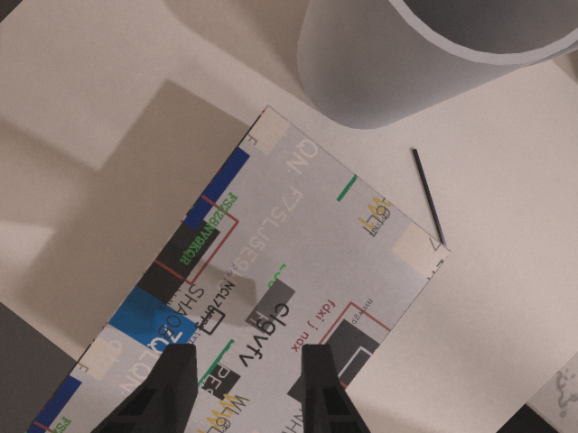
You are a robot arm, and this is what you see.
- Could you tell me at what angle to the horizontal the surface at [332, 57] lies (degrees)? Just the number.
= 90
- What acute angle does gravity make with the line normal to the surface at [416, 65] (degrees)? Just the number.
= 90
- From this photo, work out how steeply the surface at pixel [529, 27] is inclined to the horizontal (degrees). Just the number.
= 90
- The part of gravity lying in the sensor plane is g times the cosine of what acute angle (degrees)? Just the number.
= 81
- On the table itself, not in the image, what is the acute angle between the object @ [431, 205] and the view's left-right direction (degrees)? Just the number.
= 69
